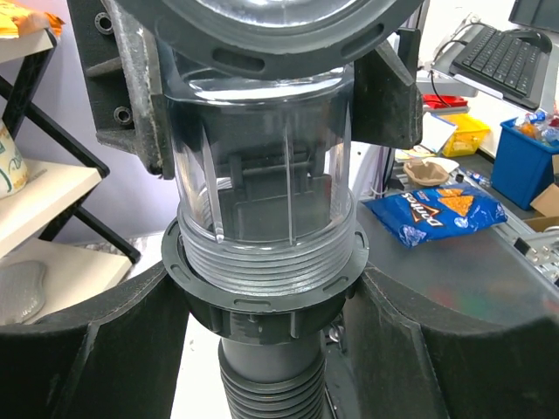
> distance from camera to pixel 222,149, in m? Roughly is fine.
0.08
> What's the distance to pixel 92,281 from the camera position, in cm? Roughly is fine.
63
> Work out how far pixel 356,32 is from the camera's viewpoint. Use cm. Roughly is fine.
6
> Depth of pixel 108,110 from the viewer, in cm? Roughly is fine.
12
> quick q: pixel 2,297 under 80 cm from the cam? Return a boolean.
True
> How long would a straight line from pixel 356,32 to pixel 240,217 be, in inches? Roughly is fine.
2
